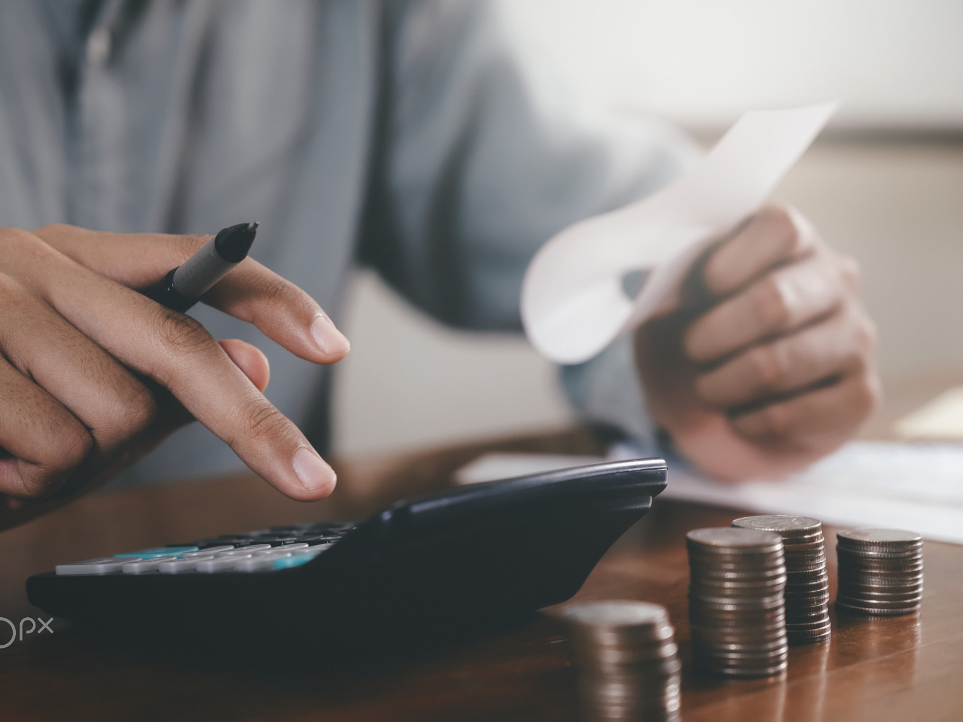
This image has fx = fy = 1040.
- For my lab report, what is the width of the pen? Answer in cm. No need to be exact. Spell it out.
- One centimetre
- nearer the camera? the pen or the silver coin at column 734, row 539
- The silver coin
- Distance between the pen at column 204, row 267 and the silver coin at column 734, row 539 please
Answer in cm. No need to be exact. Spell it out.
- Eighteen centimetres
